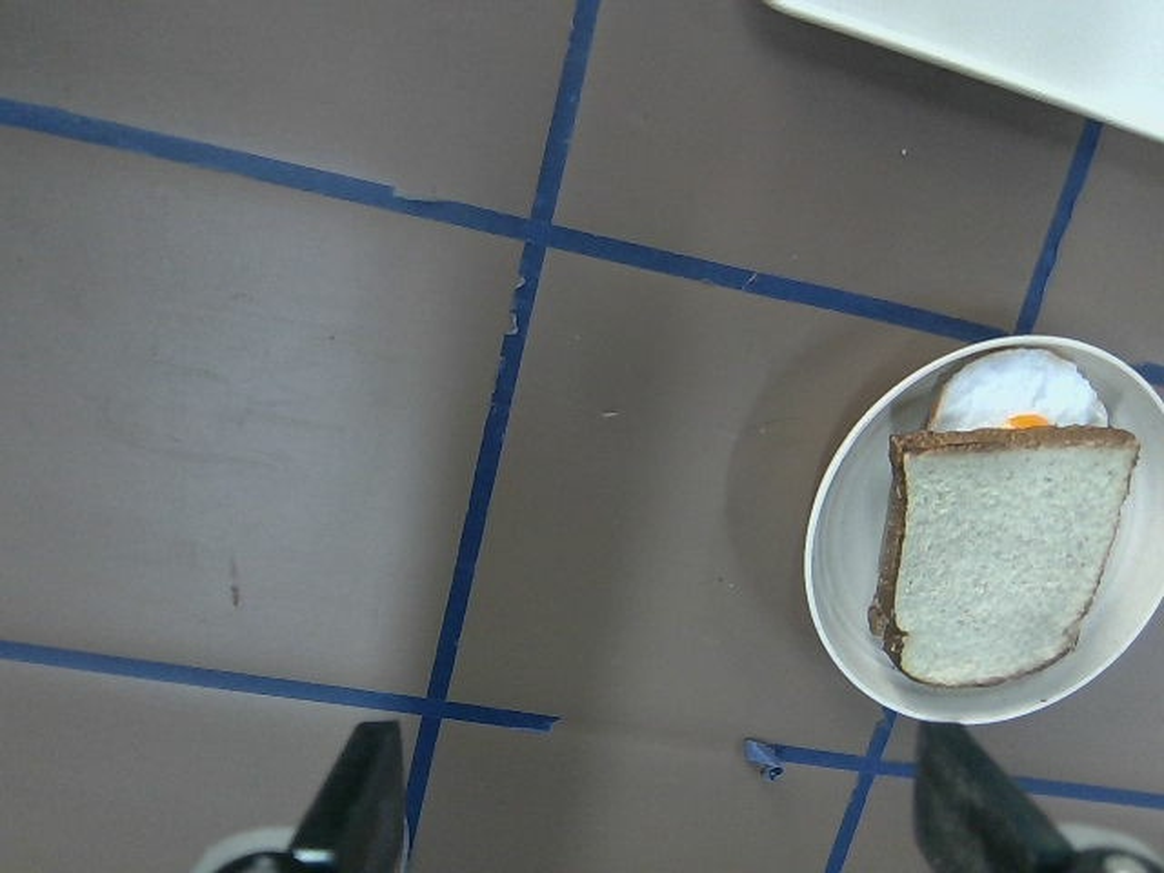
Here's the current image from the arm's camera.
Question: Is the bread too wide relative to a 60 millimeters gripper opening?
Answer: yep

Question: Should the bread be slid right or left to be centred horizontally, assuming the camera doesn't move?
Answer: left

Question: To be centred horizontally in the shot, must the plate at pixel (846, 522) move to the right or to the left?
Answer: left

